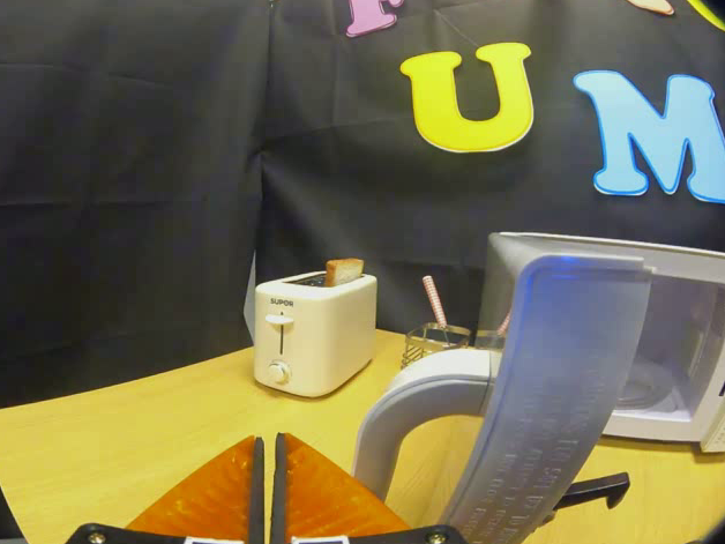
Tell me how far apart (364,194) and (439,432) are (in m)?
0.62

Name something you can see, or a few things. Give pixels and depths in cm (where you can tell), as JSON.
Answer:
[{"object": "white toaster", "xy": [314, 332], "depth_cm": 45.8}, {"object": "wooden table", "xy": [104, 449], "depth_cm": 29.3}, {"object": "curved pale handle", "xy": [421, 402]}, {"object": "wire holder", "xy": [436, 340]}]

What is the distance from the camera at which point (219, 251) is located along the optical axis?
0.90 meters

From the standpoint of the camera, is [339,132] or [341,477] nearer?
[341,477]

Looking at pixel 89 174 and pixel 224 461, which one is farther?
pixel 89 174

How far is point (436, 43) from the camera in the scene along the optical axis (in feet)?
2.39

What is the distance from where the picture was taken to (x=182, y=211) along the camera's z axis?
0.81m

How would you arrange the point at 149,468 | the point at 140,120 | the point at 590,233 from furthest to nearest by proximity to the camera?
the point at 140,120 → the point at 590,233 → the point at 149,468

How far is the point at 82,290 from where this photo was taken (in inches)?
24.79

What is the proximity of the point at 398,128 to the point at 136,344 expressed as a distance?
0.82m

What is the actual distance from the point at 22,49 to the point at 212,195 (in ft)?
2.20

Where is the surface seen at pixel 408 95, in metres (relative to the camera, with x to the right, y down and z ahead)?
(0.126, -0.459, 0.778)

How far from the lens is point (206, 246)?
2.854ft

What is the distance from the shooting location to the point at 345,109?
33.98 inches

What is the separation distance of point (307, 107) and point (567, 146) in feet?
2.15

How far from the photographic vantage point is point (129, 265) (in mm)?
715

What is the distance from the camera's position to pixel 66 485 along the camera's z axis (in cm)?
21.7

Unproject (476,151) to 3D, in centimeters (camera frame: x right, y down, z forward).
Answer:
(24.1, -27.5, 71.2)
